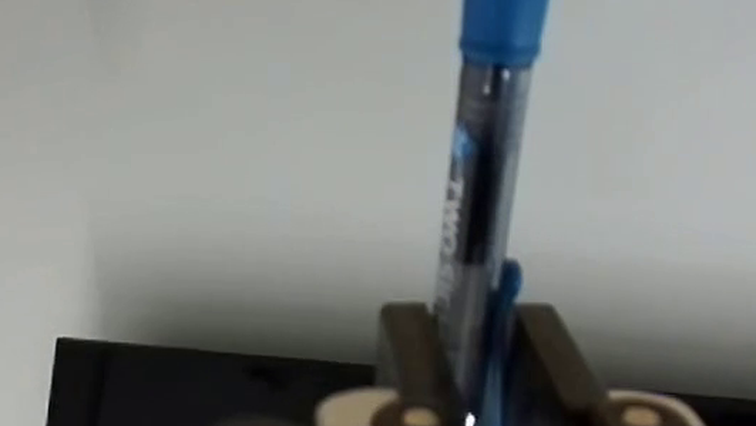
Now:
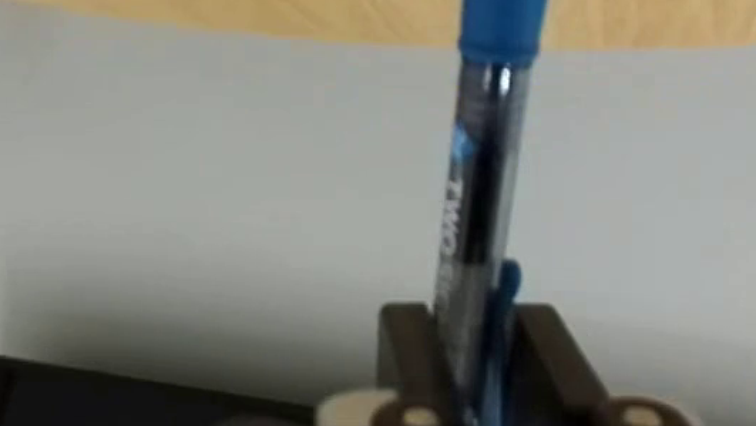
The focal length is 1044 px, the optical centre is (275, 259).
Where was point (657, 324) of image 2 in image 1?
[751, 263]
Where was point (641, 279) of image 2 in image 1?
[732, 220]
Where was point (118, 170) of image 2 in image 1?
[202, 154]
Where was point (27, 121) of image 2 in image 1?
[111, 114]
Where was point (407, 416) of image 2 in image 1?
on the gripper
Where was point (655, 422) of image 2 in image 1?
on the gripper
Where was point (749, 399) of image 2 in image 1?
out of view
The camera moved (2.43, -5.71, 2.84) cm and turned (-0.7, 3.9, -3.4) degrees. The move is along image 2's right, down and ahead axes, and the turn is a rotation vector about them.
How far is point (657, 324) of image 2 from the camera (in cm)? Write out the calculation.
Same point in image 1: (751, 263)
Lens distortion: small
Corrected for the turn = (751, 263) rotated by (0.7, -3.9, 3.4) degrees = (667, 276)
Parallax in y = 276 − 324 = -48 px
Pixels from centre = 276 − 259 = 17 px
Depth = (focal length × move down − pixels from centre × move ahead) ÷ parallax = (1044 × (-5.71) − 17 × 2.84) ÷ (-48) = (-5961.24 − 48.28) ÷ (-48) = -6009.52 ÷ (-48) = 125.2 cm
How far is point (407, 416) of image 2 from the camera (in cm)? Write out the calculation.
Same point in image 1: it moves with the camera, so can't triangulate
Depth ≈ 12.8 cm
